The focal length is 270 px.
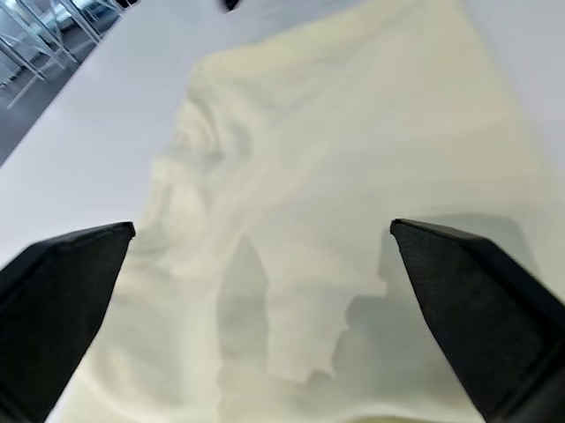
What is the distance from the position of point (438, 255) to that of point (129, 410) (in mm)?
154

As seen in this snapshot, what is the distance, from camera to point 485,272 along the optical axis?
0.06 m

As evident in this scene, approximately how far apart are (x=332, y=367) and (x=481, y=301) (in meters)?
0.07

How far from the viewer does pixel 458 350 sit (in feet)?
0.22

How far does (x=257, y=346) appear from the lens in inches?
4.79

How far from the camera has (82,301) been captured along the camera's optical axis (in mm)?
72

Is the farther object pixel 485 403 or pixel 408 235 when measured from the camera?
pixel 408 235

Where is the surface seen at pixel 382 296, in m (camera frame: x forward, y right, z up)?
(0.112, 0.042, -0.030)

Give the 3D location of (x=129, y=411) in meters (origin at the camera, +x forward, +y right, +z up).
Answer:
(0.130, -0.074, -0.091)

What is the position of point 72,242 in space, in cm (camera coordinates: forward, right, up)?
(6.9, -5.4, -0.5)

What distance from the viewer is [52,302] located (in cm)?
6.2

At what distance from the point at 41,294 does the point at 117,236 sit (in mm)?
35

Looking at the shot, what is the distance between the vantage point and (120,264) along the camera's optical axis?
0.09 meters

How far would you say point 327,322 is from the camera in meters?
0.12

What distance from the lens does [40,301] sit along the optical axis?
58mm

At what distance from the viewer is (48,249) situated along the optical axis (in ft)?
0.21

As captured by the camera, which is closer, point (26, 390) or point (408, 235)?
point (26, 390)

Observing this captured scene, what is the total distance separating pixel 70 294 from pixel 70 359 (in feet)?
0.05

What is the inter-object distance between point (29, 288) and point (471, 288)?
0.10 metres
